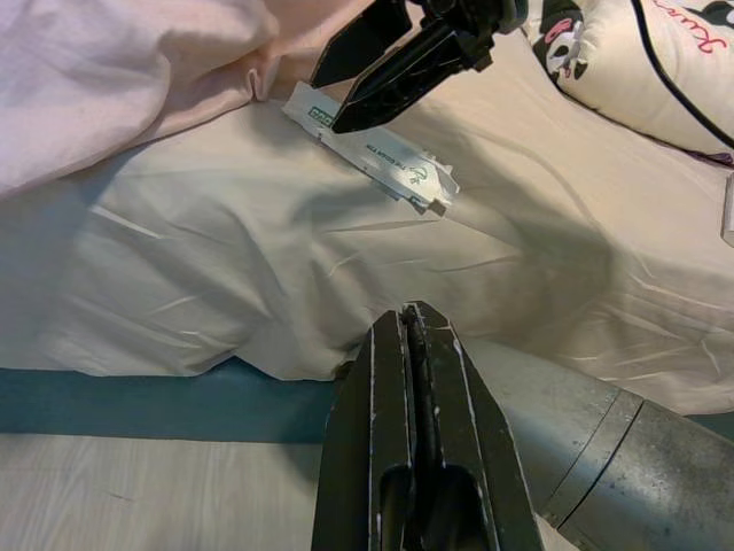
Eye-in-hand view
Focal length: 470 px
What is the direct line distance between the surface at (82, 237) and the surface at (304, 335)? 0.183 m
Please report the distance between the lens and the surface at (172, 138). 0.328 m
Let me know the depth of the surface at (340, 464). 0.067 m
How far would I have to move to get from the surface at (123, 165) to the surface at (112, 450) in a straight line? 0.424 m
